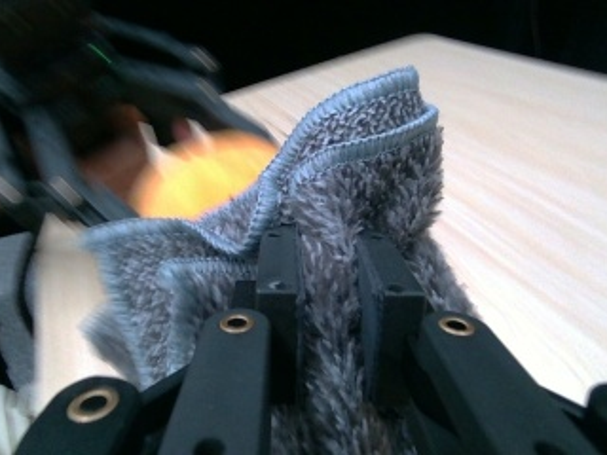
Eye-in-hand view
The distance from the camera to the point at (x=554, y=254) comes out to 276 millimeters.
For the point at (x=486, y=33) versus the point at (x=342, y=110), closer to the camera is the point at (x=342, y=110).
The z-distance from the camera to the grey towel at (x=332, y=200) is 96 millimeters.
